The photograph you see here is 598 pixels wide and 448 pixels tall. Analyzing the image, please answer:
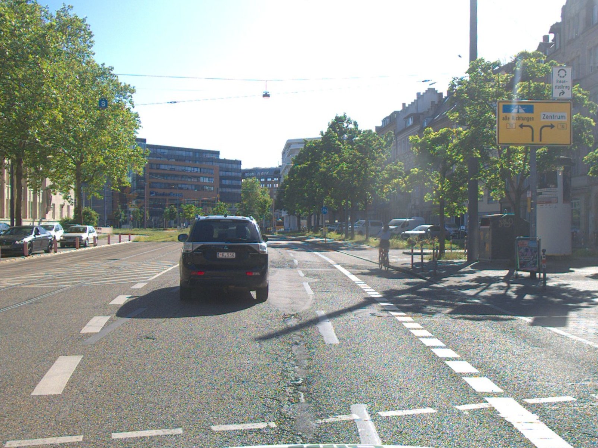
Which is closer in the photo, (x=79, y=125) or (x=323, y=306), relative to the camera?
(x=323, y=306)

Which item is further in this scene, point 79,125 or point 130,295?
point 79,125

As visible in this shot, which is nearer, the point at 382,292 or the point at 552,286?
the point at 382,292

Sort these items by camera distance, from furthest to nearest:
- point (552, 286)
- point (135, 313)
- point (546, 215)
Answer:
point (546, 215) → point (552, 286) → point (135, 313)

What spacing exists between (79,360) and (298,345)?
106 inches

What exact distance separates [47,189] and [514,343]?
79411 mm

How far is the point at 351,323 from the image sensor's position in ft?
31.0

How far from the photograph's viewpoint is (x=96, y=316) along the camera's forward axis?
10067mm

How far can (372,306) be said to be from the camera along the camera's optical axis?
11.6 meters

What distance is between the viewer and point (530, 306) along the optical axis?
1184 cm

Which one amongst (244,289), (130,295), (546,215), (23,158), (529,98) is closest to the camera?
(244,289)

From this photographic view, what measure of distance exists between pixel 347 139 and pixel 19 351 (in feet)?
167

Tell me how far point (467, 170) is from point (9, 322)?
22.1m

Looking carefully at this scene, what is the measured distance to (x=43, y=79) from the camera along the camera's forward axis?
30.5 meters

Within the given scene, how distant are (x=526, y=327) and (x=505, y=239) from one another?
14.3 meters

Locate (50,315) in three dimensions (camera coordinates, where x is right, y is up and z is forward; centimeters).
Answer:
(-420, -148, 1024)

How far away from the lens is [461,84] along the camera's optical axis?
2113 cm

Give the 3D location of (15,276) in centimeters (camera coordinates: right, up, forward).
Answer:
(-865, -152, 1853)

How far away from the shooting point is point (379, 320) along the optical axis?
390 inches

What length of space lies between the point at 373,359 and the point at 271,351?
1272 millimetres

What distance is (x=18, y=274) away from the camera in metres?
19.1

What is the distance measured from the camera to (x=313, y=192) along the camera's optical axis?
250 feet

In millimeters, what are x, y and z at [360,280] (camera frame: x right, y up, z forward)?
(1805, -1567, 17633)
